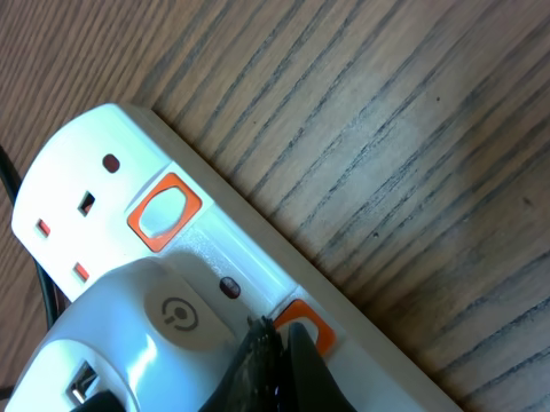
Along the camera's viewing axis, the spot at pixel 119,107 is 4.9 in out.
The white adapter located at 140,332 sits 3.2 in from the camera.
The spot at pixel 406,73 is at a depth of 4.1 in.
The estimated depth of the strip located at 94,149 from the camera is 4.8 in.
Of the spot at pixel 543,319 and the spot at pixel 81,196, the more remote from the camera is the spot at pixel 81,196.
A string stretched from the strip located at 94,149 to the spot at pixel 250,292 would measure 2.7 in.
Between the spot at pixel 442,285 and the spot at pixel 85,48, the lens is nearest to the spot at pixel 442,285.
